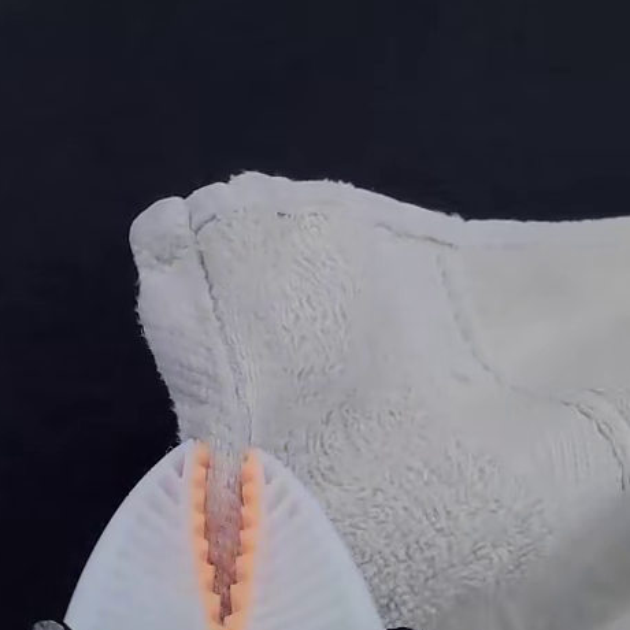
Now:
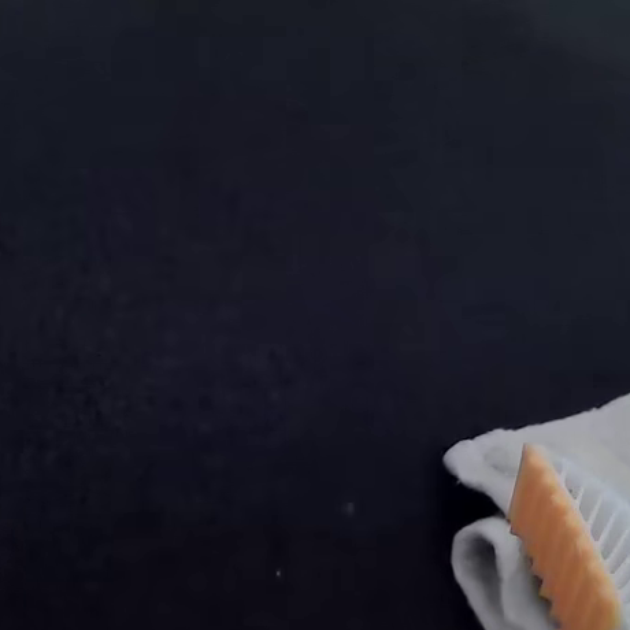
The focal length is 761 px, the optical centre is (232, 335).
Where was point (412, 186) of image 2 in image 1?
[427, 109]
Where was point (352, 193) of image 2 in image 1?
[344, 133]
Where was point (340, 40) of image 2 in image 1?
out of view
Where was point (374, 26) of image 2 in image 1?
out of view
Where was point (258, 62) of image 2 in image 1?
out of view
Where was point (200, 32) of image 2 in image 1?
out of view
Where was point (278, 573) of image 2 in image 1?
out of view
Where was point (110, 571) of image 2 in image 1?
out of view
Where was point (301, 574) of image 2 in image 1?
out of view
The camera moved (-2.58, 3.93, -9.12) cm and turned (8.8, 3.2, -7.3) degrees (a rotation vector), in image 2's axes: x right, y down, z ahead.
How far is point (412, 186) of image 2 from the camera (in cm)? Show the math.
In image 1: (427, 109)
Lens distortion: too large to triangulate
Depth by eye ≈ 34.4 cm
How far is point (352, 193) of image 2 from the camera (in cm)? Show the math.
In image 1: (344, 133)
Lens distortion: too large to triangulate
Depth by eye ≈ 32.9 cm
